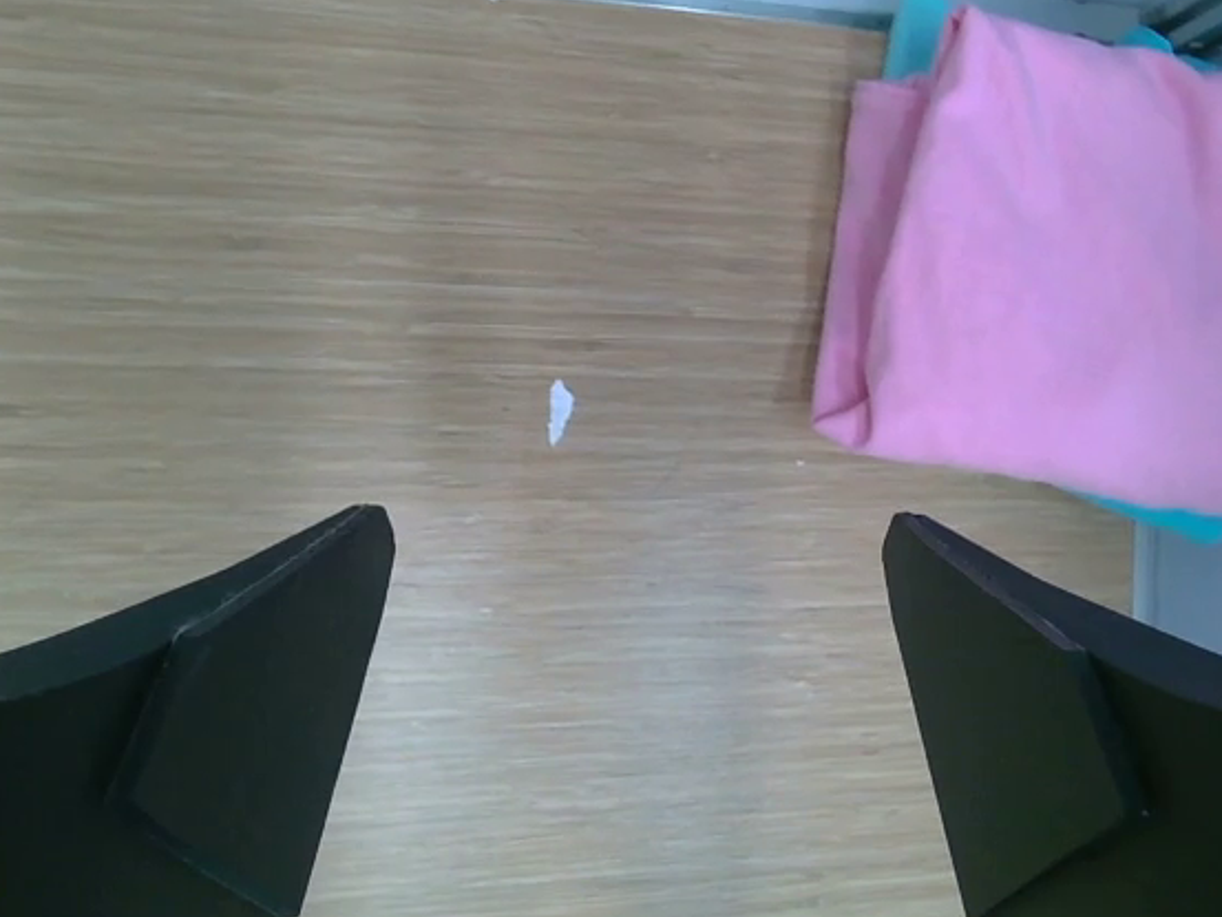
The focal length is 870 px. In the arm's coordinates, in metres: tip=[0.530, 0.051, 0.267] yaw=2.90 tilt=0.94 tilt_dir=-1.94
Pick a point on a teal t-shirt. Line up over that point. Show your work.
Teal t-shirt: pixel (924, 12)
Spot straight below the gripper: (545, 485)
Offset right in the picture ≈ 0.174 m
Offset up in the picture ≈ 0.226 m
Picture right, in the arm's axes = (cos(yaw), sin(yaw)) = (cos(2.90), sin(2.90)) = (-0.971, 0.239)
Picture up, in the arm's axes = (-sin(yaw), cos(yaw)) = (-0.239, -0.971)
Move = offset right · picture right + offset up · picture up = 0.174 · (-0.971, 0.239) + 0.226 · (-0.239, -0.971) = (-0.223, -0.178) m
Target = tip + move = (0.530, 0.051) + (-0.223, -0.178) = (0.307, -0.127) m
Length of the move = √((-0.223)² + (-0.178)²) = 0.285 m
Already lined up (within 0.02 m)? 0.285 ≥ 0.02, so no
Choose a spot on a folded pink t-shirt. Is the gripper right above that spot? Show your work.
Folded pink t-shirt: pixel (1086, 266)
Spot straight below the gripper: (545, 485)
Offset right in the picture ≈ 0.213 m
Offset up in the picture ≈ 0.093 m
Picture right, in the arm's axes = (cos(yaw), sin(yaw)) = (cos(2.90), sin(2.90)) = (-0.971, 0.239)
Picture up, in the arm's axes = (-sin(yaw), cos(yaw)) = (-0.239, -0.971)
Move = offset right · picture right + offset up · picture up = 0.213 · (-0.971, 0.239) + 0.093 · (-0.239, -0.971) = (-0.229, -0.039) m
Target = tip + move = (0.530, 0.051) + (-0.229, -0.039) = (0.301, 0.012) m
Length of the move = √((-0.229)² + (-0.039)²) = 0.232 m
Lined up (within 0.02 m)? 0.232 ≥ 0.02, so no
